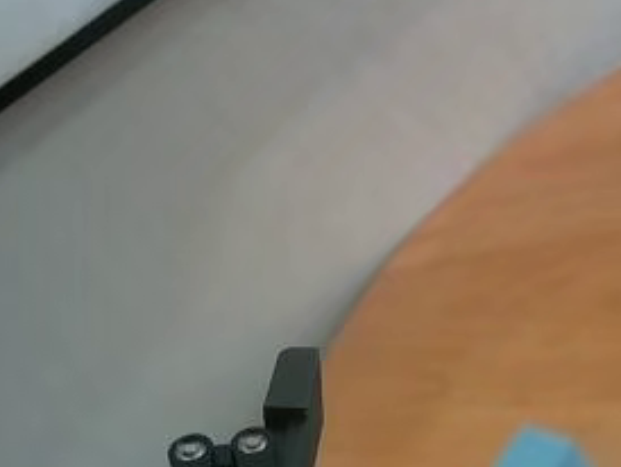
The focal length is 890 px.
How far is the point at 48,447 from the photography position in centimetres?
57.3

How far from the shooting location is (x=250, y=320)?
0.609m

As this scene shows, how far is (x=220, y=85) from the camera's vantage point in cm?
56.8

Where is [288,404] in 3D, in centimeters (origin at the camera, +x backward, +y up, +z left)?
(-16.6, -3.1, 0.3)

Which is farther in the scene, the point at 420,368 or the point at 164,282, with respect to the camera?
the point at 164,282

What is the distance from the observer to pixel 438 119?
0.636 meters

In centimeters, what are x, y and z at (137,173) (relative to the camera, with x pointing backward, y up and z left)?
(-55.9, 3.7, 10.3)

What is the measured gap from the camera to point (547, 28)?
25.92 inches

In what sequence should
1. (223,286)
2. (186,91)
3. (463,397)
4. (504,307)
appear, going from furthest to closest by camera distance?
1. (223,286)
2. (186,91)
3. (504,307)
4. (463,397)

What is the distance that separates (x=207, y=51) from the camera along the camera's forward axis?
0.560 metres

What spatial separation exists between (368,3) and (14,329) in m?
0.299

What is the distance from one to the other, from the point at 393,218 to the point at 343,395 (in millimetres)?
147

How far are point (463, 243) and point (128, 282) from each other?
21.4 cm

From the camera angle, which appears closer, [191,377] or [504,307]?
[504,307]

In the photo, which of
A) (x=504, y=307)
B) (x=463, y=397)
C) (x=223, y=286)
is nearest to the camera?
(x=463, y=397)

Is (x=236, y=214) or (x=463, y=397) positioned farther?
(x=236, y=214)

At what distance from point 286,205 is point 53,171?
147mm

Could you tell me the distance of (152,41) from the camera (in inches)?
21.49

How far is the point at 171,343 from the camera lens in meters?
0.590

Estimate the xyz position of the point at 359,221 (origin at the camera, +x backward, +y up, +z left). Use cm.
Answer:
(-62.6, 0.9, -3.5)

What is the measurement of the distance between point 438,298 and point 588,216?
107 mm

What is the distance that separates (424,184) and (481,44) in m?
0.112

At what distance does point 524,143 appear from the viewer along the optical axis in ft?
2.107
